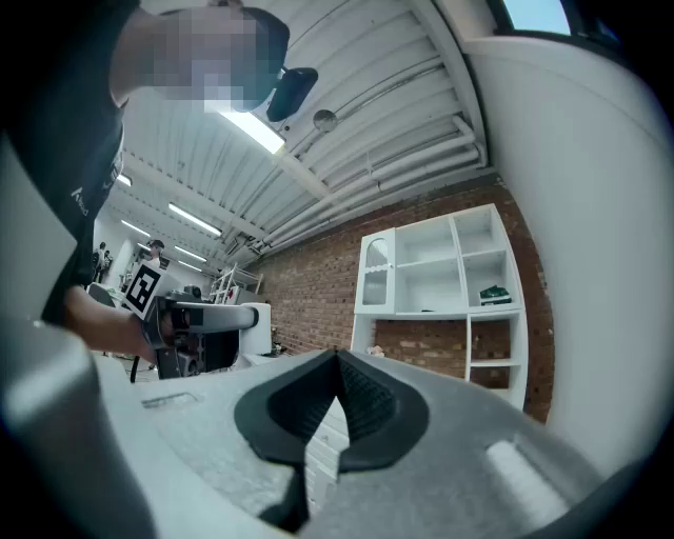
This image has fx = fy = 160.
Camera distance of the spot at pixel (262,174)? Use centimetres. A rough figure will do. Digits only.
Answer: 212
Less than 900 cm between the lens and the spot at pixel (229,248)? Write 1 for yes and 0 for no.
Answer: 1
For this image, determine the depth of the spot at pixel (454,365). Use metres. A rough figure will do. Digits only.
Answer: 0.83
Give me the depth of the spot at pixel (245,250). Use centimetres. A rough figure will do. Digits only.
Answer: 381
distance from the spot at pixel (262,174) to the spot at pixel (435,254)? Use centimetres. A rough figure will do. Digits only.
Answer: 254
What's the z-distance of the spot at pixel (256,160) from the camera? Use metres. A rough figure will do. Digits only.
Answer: 1.90
